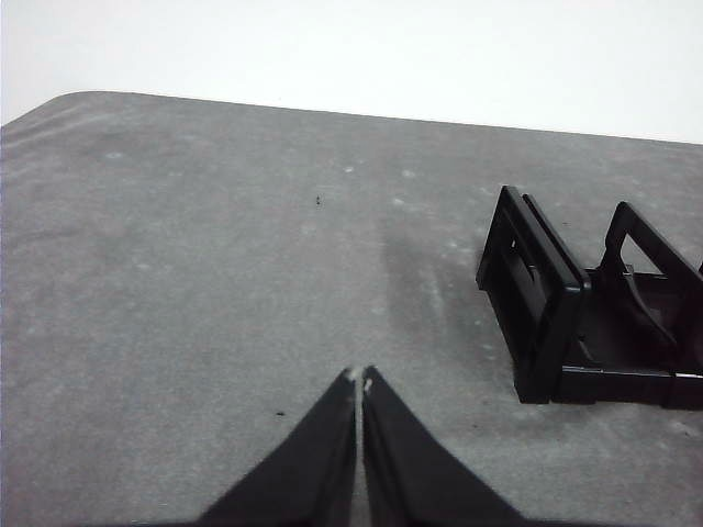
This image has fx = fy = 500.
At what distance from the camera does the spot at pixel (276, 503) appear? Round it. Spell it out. three inches
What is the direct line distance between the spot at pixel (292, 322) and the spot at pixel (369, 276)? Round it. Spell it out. three inches
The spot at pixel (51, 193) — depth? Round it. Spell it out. seventeen inches
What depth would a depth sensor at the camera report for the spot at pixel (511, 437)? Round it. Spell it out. ten inches
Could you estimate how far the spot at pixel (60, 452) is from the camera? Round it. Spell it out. nine inches
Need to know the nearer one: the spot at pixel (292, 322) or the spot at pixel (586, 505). the spot at pixel (586, 505)
